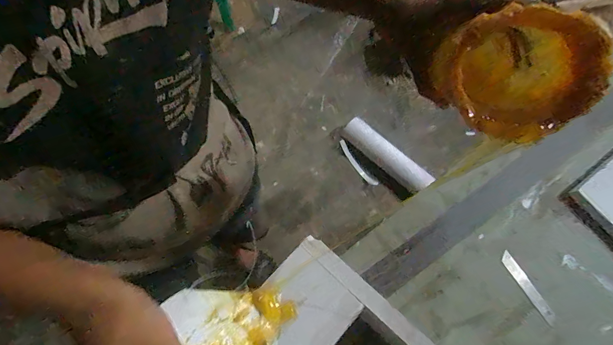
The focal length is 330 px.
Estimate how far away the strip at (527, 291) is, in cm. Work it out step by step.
Opposite edges: (503, 253), (554, 323)
True size: about 12.0 cm
Apparent size = sqrt((554 - 503)^2 + (323 - 253)^2) = 87 px
Depth = focal length * true size / apparent size = 330 * 12.0 / 87 = 45.5 cm
